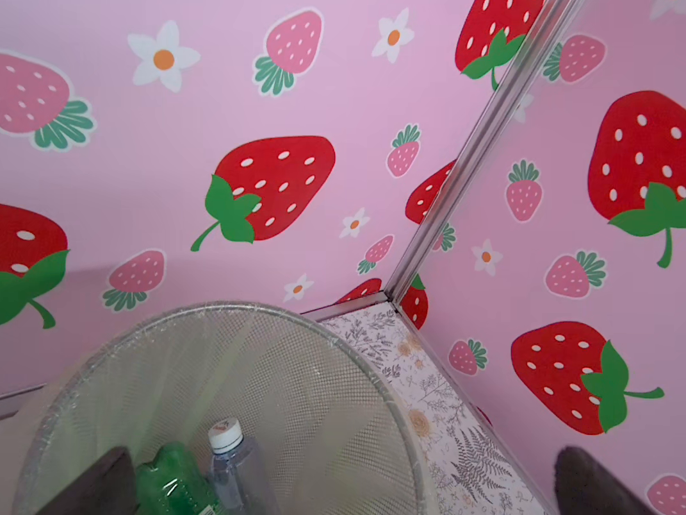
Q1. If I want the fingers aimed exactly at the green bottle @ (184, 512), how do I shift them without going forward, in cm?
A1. Left 15.1 cm, down 31.6 cm.

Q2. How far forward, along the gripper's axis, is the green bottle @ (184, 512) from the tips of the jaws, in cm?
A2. 18.8 cm.

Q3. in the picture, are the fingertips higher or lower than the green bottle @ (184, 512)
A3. Higher.

